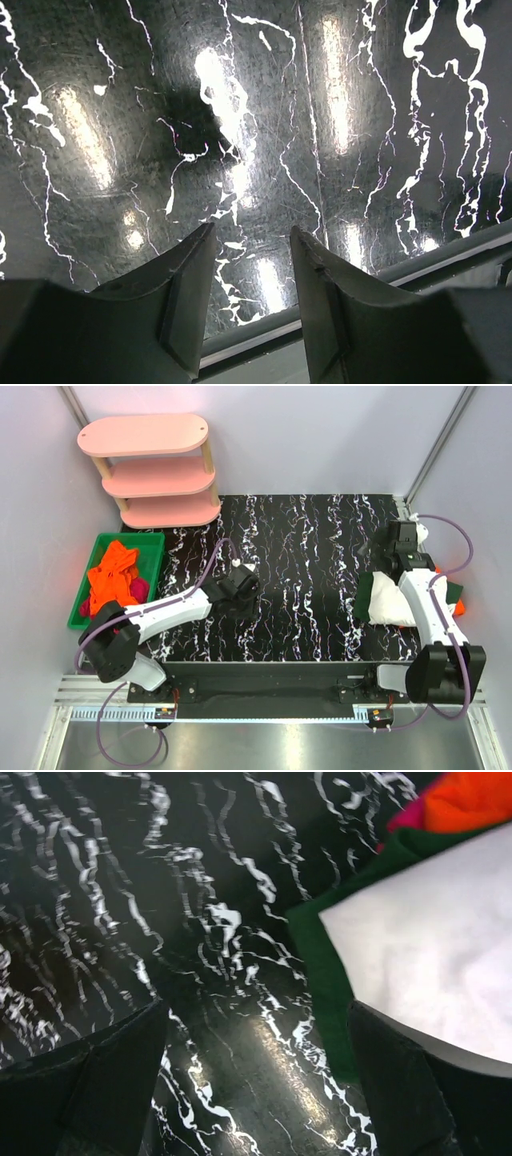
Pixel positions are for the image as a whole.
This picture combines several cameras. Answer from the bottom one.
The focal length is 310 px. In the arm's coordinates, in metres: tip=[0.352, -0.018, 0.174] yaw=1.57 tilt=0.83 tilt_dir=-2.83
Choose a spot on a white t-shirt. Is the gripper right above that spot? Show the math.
White t-shirt: at (432, 956)
Where the gripper would land: (312, 972)
Gap right in the image ≈ 0.092 m
Gap up in the image ≈ 0.020 m
Image right, in the arm's axes = (cos(yaw), sin(yaw)) = (cos(1.57), sin(1.57)) = (0.001, 1.000)
Image up, in the arm's axes = (-sin(yaw), cos(yaw)) = (-1.000, 0.001)
Move = gap right × image right + gap up × image up = 0.092 × (0.001, 1.000) + 0.020 × (-1.000, 0.001) = (-0.020, 0.092) m
New position = tip + move = (0.352, -0.018) + (-0.020, 0.092) = (0.332, 0.074) m
Distance to move = √((-0.020)² + 0.092²) = 0.094 m
Lined up (within 0.02 m)? 0.094 ≥ 0.02, so no
